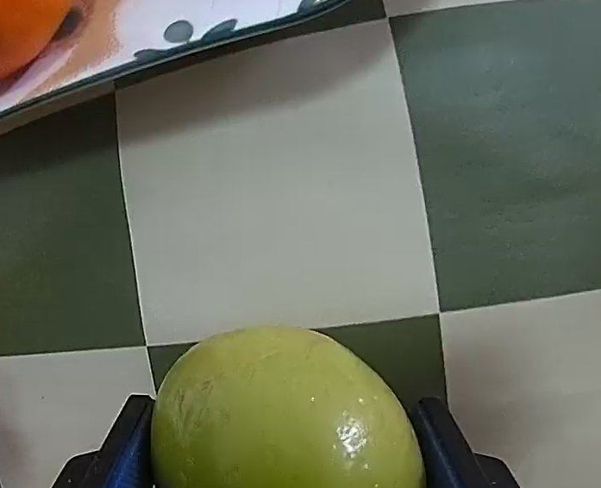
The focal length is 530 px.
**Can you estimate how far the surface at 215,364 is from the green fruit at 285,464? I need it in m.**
0.022

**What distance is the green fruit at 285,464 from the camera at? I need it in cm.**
8.1

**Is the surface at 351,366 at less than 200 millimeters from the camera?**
yes

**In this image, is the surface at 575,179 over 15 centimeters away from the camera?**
no

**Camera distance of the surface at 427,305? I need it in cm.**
12.3

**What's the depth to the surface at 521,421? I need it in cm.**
11.8

